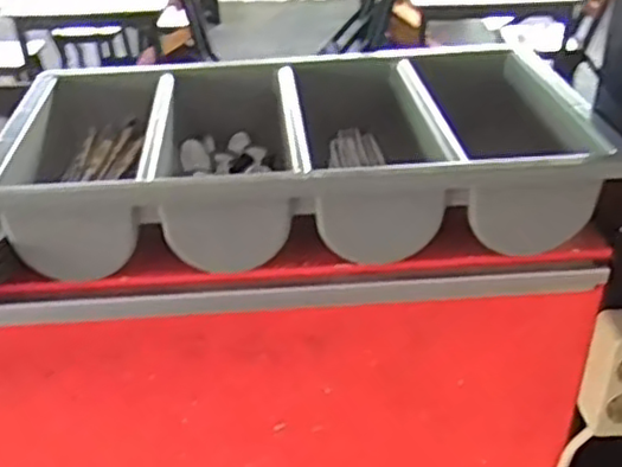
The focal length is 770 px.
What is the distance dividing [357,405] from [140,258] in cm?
25.5

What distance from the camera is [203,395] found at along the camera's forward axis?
70.1 cm

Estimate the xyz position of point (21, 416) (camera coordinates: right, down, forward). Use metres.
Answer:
(-0.270, 0.171, 0.704)

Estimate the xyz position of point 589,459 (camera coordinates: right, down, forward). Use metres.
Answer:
(0.290, 0.235, 0.816)

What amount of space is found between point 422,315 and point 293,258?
0.426 ft

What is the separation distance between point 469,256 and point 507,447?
0.853ft

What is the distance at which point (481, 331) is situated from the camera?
690 mm

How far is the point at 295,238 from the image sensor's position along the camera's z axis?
609 millimetres

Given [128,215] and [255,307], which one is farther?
[255,307]

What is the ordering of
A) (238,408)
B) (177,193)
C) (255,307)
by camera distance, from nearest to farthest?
(177,193)
(255,307)
(238,408)

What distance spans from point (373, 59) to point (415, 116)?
0.154 metres

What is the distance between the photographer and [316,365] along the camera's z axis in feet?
2.269

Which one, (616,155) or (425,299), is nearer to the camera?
(616,155)

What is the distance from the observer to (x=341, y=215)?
0.592 meters

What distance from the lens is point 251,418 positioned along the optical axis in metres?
0.721

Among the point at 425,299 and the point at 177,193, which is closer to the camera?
the point at 177,193

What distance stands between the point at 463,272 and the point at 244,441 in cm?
27.4

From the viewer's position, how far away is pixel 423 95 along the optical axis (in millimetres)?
710

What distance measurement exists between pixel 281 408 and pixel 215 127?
32.6 cm

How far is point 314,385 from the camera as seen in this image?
70.3 centimetres

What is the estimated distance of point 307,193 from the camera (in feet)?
1.882

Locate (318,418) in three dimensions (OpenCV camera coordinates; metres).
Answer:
(0.007, 0.175, 0.726)

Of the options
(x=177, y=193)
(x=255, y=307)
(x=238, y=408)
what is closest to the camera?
(x=177, y=193)
